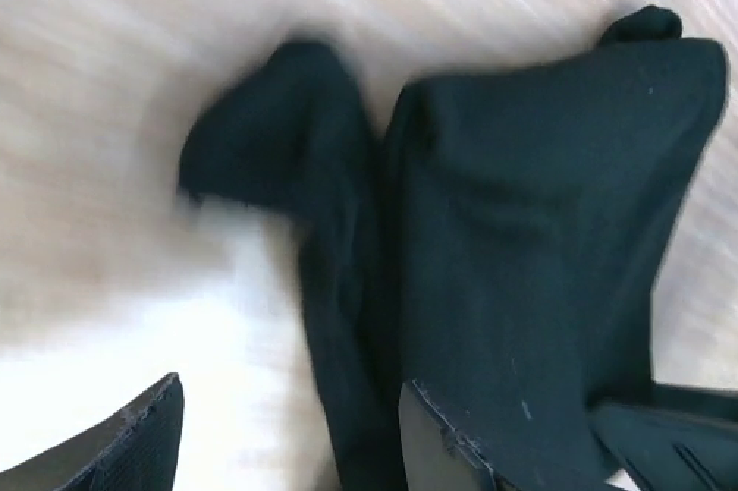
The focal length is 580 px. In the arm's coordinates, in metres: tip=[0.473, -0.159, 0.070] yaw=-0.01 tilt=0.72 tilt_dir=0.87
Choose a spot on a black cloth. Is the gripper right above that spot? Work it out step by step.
Black cloth: pixel (484, 246)
Spot straight below the gripper: (216, 322)
Offset right in the image ≈ 0.110 m
Offset up in the image ≈ 0.016 m
Image right, in the arm's axes = (cos(yaw), sin(yaw)) = (cos(-0.01), sin(-0.01)) = (1.000, -0.010)
Image up, in the arm's axes = (-sin(yaw), cos(yaw)) = (0.010, 1.000)
Move = offset right * image right + offset up * image up = 0.110 * (1.000, -0.010) + 0.016 * (0.010, 1.000) = (0.110, 0.015) m
Goal = tip + move = (0.473, -0.159) + (0.110, 0.015) = (0.583, -0.144) m
Length of the move = sqrt(0.110^2 + 0.015^2) = 0.111 m
Lined up (within 0.02 m)? 0.111 >= 0.02, so no
